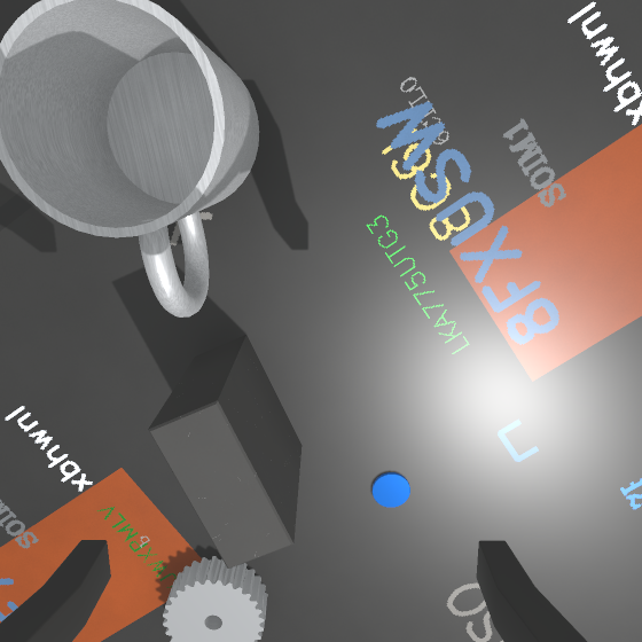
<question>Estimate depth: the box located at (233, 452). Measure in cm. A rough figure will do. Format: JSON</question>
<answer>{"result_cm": 21}</answer>
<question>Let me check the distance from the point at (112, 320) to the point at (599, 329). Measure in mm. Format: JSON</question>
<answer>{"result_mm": 237}</answer>
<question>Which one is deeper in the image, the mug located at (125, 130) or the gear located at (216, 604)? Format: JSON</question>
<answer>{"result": "gear"}</answer>
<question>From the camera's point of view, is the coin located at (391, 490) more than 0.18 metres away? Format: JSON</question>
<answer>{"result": true}</answer>
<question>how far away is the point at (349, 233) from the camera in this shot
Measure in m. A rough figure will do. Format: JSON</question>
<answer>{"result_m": 0.27}</answer>
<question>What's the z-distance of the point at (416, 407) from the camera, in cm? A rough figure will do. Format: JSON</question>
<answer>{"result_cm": 30}</answer>
